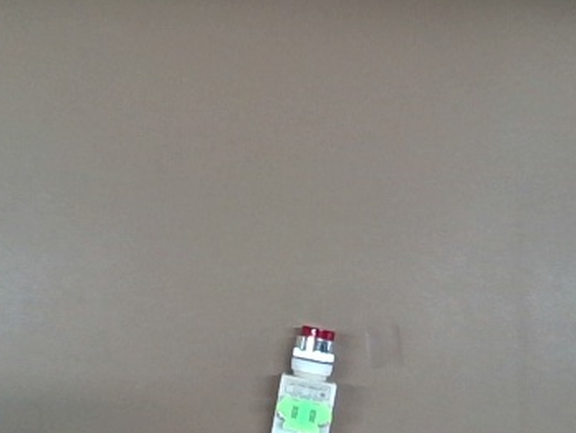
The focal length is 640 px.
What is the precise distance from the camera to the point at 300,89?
1.562ft

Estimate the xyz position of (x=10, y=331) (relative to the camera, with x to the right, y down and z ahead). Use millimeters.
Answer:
(-198, 82, 446)

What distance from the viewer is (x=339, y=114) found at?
472 millimetres

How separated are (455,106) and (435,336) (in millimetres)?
168

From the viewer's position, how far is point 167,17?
48.8cm

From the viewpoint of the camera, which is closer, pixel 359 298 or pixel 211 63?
pixel 359 298

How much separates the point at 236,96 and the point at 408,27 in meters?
0.139

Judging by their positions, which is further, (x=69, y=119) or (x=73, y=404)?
(x=69, y=119)

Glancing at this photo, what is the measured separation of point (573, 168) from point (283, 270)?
0.220 meters

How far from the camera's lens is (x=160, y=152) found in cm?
46.9

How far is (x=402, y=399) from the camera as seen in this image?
434mm

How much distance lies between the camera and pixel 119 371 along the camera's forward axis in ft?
1.442

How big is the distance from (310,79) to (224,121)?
7.0cm

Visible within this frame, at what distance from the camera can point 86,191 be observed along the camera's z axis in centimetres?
46.4

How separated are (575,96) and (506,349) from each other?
0.630ft

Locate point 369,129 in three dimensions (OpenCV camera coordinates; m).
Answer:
(0.059, -0.063, 0.470)

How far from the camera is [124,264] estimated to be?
1.488 feet

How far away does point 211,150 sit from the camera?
468 mm

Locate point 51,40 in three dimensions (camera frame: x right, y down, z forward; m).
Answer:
(-0.181, -0.134, 0.486)

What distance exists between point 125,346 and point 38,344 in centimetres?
6.3

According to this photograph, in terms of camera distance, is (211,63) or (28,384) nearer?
(28,384)
